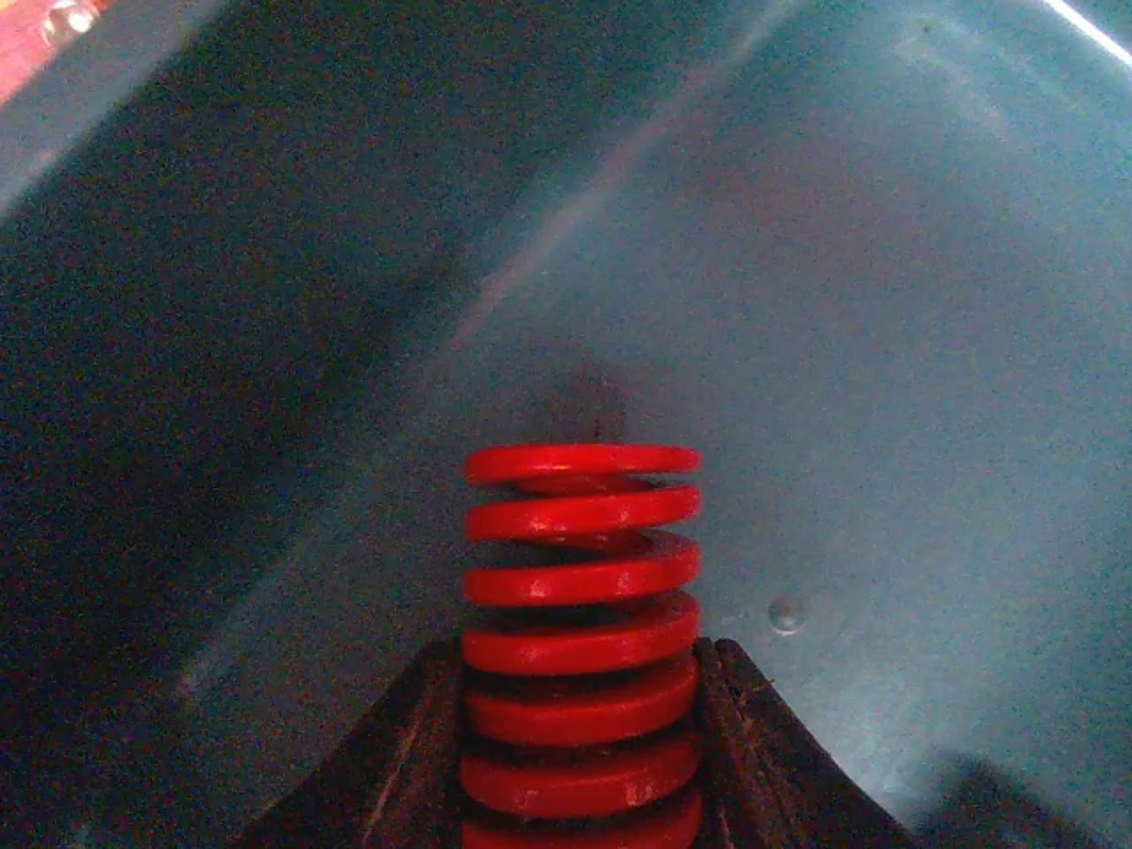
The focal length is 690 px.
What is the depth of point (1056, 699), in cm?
10.6
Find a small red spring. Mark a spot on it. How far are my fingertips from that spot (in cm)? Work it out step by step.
Where the fingertips would meet: at (583, 675), depth ≈ 9.5 cm
Small red spring: at (579, 759), depth ≈ 7.5 cm
Ahead = object depth − fingertip depth = 7.5 − 9.5 = -2.0 cm
Right of the fingertips ≈ -0.1 cm
Down from the fingertips ≈ 0.2 cm
Straight-line distance = √(ahead² + right² + down²) = √((-2.0)² + (-0.1)² + 0.2²) = 2.0 cm
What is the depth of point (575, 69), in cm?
8.9
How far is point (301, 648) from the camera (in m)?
0.101
